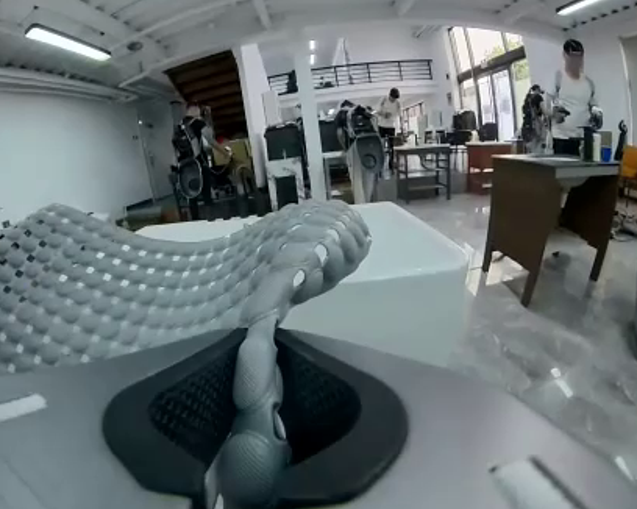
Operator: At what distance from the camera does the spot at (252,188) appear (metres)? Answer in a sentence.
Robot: The camera depth at the spot at (252,188) is 3.42 m.
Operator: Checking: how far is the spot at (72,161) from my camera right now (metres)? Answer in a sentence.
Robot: The camera's distance to the spot at (72,161) comes out to 2.08 m.
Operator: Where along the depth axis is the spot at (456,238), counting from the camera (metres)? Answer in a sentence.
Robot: In this image, the depth of the spot at (456,238) is roughly 2.12 m.
